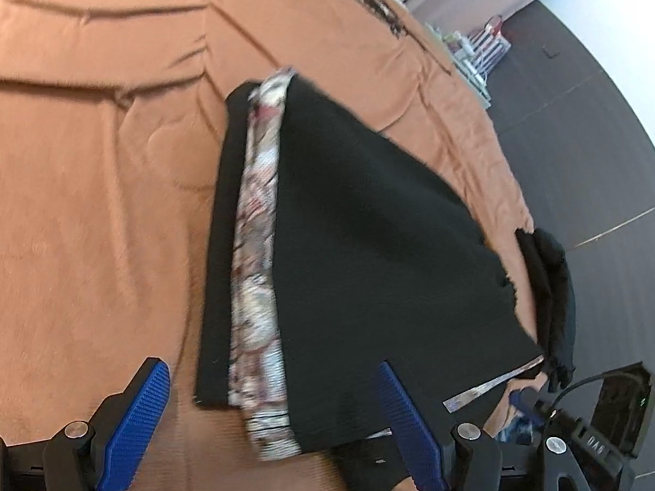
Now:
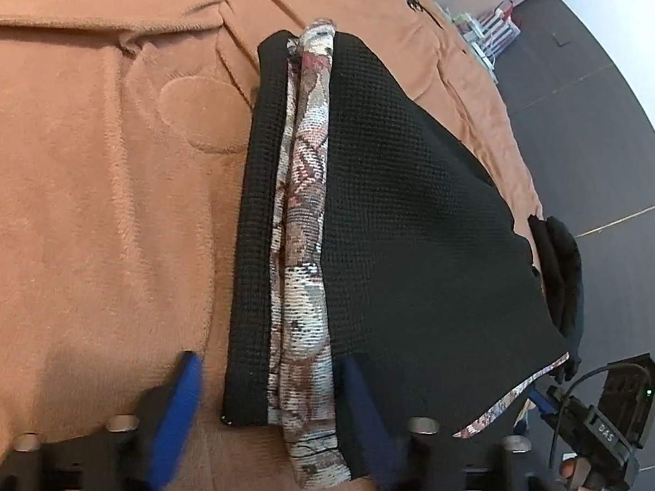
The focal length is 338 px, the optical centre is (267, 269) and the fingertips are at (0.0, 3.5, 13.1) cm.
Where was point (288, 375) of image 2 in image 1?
[244, 364]
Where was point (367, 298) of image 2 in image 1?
[316, 306]
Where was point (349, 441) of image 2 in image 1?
[302, 422]
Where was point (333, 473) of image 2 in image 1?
[282, 446]
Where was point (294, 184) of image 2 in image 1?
[247, 214]
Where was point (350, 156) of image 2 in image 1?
[300, 189]
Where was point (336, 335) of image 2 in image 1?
[287, 332]
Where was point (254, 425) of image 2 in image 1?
[218, 405]
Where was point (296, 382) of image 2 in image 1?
[250, 369]
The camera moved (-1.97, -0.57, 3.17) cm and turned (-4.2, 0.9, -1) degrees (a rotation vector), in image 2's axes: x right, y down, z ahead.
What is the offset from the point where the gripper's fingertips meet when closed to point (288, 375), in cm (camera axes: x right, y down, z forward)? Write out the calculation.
Same point in image 1: (244, 364)
Lens distortion: small
Corrected for the turn = (244, 364) rotated by (4.2, -0.9, 1) degrees = (238, 337)
Shift in x = 238 - 288 = -50 px
Pixels from centre = 238 - 267 = -29 px
Depth = (focal length · move right - pixels from centre · move ahead) / shift = (338 · (-1.97) - (-29) · 3.17) / (-50) = (-665.86 - (-91.93)) / (-50) = -573.93 / (-50) = 11.5 cm
Right of the camera = (x - centre x) · depth / focal length = (288 - 267) · 11.5 / 338 = 0.7 cm
Down from the camera = (y - centre y) · depth / focal length = (375 - 269) · 11.5 / 338 = 3.6 cm
Offset = (right, down, depth) - fingertips = (0.7, 3.6, 11.5) - (0.0, 3.5, 13.1) = (0.7, 0.1, -1.6) cm
Between the fingers? yes
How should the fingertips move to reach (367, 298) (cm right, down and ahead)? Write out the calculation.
Same point in image 1: (316, 306)
Lens distortion: small
Corrected for the turn = (316, 306) rotated by (4.2, -0.9, 1) degrees = (310, 282)
Shift in x = 310 - 367 = -57 px
Pixels from centre = 310 - 267 = 43 px
Depth = (focal length · move right - pixels from centre · move ahead) / shift = (338 · (-1.97) - 43 · 3.17) / (-57) = (-665.86 - 136.31) / (-57) = -802.17 / (-57) = 14.1 cm
Right of the camera = (x - centre x) · depth / focal length = (367 - 267) · 14.1 / 338 = 4.2 cm
Down from the camera = (y - centre y) · depth / focal length = (298 - 269) · 14.1 / 338 = 1.2 cm
Offset = (right, down, depth) - fingertips = (4.2, 1.2, 14.1) - (0.0, 3.5, 13.1) = (4.2, -2.3, 1.0) cm
Between the fingers? no
